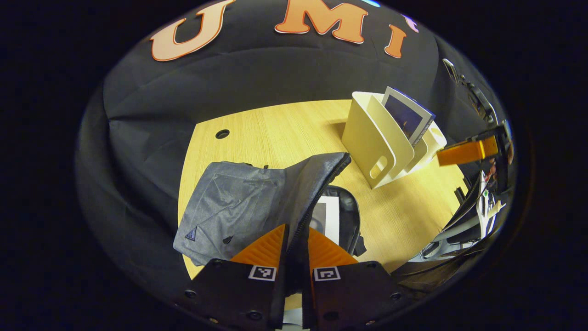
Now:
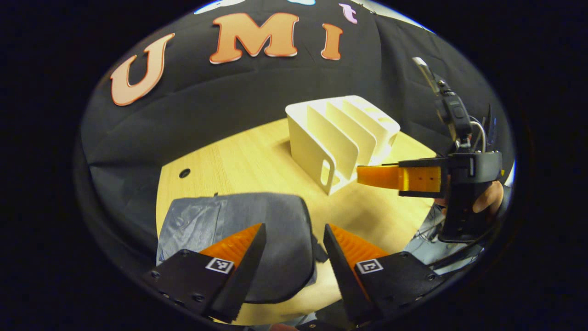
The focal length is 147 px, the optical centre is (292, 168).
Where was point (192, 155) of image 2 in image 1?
[233, 116]
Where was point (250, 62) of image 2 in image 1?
[316, 40]
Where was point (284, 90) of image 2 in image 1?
[343, 73]
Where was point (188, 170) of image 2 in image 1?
[227, 131]
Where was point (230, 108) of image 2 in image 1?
[285, 77]
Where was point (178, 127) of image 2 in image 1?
[224, 87]
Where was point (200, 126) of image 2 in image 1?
[248, 89]
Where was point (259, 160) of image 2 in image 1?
[309, 136]
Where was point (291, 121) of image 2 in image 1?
[356, 107]
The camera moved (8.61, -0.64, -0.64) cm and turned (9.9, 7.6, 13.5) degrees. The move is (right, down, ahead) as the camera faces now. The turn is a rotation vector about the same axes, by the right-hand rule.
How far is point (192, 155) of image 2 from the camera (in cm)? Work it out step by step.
Same point in image 1: (233, 116)
Lens distortion: too large to triangulate
Depth ~ 54.6 cm
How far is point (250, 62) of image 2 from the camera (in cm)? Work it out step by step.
Same point in image 1: (316, 40)
Lens distortion: too large to triangulate
Depth ~ 43.0 cm
